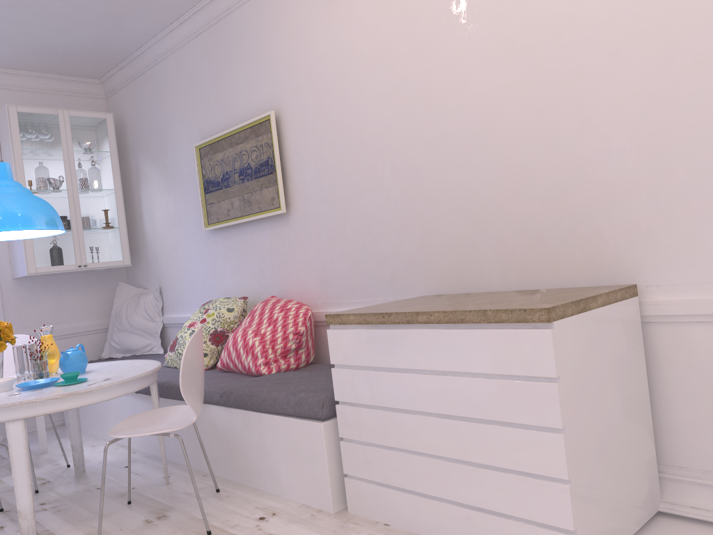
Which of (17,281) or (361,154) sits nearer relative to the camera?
(361,154)

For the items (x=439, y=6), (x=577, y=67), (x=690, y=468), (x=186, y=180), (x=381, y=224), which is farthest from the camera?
(x=186, y=180)

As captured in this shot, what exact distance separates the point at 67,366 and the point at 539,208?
2463mm

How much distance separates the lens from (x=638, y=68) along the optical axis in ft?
7.46

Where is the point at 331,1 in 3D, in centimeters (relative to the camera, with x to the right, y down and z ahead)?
(-14, -146, 340)

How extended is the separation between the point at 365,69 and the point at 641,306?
1.83 metres

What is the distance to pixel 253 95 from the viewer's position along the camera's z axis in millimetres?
4002

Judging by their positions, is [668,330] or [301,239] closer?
[668,330]

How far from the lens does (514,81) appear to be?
2.64 m

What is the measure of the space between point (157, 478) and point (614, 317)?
8.30ft

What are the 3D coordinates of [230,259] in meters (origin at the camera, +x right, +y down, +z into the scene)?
(-0.90, -0.06, 4.37)

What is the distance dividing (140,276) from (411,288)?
3.14 metres

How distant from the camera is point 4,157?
4840 mm

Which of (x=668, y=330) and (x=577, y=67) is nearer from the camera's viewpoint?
(x=668, y=330)

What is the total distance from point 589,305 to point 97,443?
361 centimetres

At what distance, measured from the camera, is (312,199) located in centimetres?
367

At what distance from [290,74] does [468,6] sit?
1307 mm

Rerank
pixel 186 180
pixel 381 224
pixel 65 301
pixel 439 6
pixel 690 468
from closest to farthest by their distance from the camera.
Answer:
pixel 690 468
pixel 439 6
pixel 381 224
pixel 186 180
pixel 65 301

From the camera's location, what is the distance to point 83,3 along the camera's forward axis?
403 centimetres

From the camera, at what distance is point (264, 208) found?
392 centimetres

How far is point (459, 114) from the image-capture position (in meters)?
2.86

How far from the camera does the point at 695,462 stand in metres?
2.25

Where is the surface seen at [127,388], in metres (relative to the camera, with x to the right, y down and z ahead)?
(-1.08, 0.57, 2.91)
